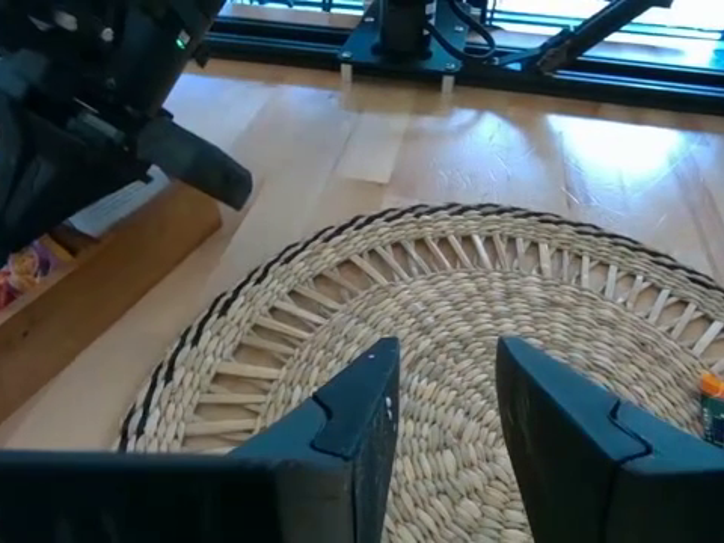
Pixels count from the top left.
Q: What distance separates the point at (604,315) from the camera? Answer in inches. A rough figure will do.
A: about 11 in
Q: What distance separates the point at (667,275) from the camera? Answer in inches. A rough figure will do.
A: about 12 in
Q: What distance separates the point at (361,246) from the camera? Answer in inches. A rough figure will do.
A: about 13 in
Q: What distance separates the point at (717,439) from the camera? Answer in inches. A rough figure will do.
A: about 9 in
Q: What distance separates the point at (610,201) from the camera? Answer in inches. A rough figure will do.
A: about 15 in
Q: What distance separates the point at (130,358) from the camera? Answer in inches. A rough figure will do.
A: about 11 in
